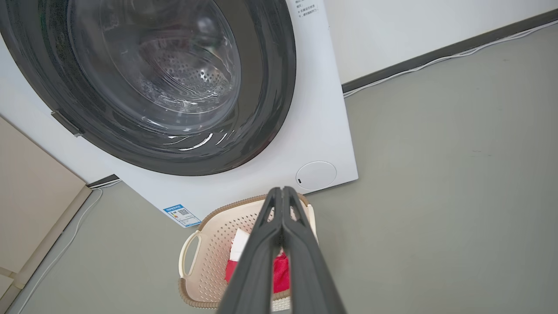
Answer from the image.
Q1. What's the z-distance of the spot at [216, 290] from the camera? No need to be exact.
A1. around 49 centimeters

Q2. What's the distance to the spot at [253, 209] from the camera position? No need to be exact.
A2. around 54 centimeters

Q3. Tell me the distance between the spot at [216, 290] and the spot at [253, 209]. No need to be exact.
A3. around 20 centimeters

